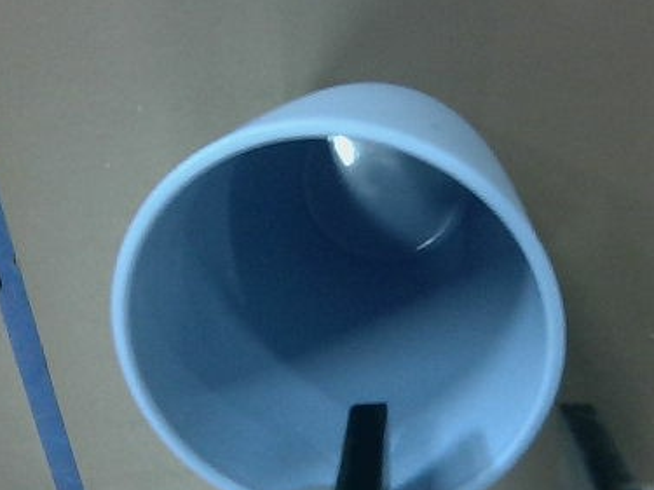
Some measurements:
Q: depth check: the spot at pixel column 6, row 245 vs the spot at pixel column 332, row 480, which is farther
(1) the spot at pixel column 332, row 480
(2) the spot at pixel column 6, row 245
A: 2
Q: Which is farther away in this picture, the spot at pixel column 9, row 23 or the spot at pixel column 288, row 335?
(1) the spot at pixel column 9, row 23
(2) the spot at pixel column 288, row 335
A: 1
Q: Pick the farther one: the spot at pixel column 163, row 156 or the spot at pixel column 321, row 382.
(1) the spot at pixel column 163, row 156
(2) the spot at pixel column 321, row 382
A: 1
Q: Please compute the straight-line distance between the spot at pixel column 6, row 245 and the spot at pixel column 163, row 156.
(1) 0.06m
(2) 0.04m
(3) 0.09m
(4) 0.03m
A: 1
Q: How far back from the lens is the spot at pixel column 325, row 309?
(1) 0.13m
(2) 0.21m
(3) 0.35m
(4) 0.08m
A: 2
